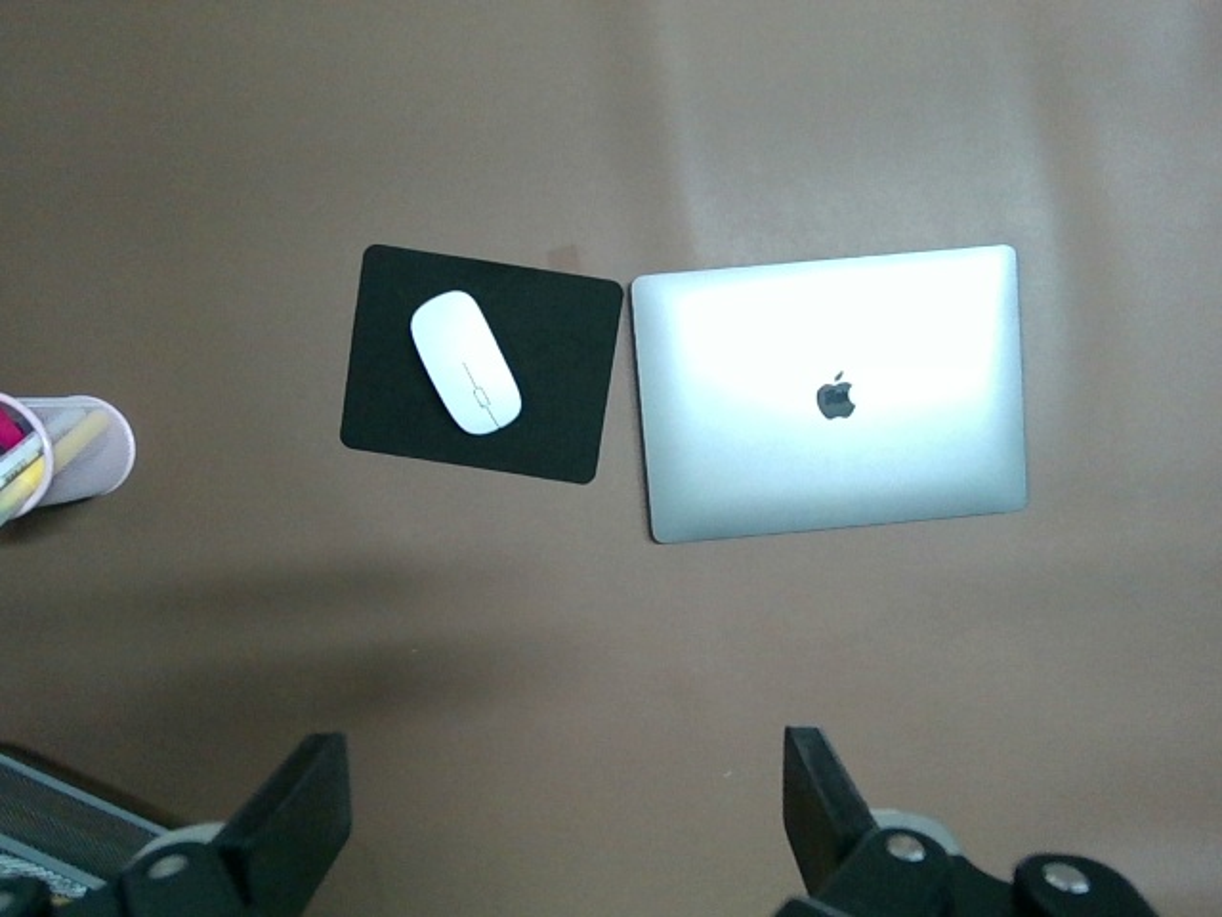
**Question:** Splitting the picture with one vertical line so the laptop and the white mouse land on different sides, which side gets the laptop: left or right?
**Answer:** right

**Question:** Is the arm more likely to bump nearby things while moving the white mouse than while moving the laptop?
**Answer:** no

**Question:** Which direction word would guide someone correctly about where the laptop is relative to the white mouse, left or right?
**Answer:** right

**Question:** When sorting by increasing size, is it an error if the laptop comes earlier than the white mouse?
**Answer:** yes

